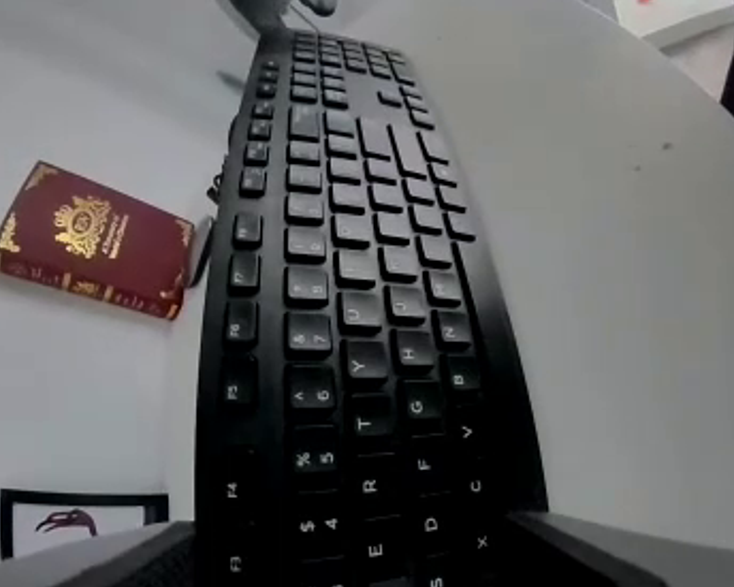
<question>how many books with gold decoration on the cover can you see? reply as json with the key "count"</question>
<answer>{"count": 1}</answer>
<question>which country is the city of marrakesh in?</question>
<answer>morocco</answer>
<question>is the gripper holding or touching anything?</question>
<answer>its jaws are apart on either side of the near end of the keyboard, but it's not clear whether they're actually touching it.</answer>
<question>Depth-wise, how much farther is the surface at [308, 161] than the keyboard @ [353, 363]? A rough figure will do. Say it as you would aloud.</question>
<answer>Thirty-eight millimetres.</answer>
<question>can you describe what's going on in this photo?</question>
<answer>a black computer keyboard stretches away from the camera on a pale desk, with the gripper's dark jaws at the bottom edge. off to the left there's a dark red book with gold decoration, and part of a black-framed picture shows in the lower left corner.</answer>
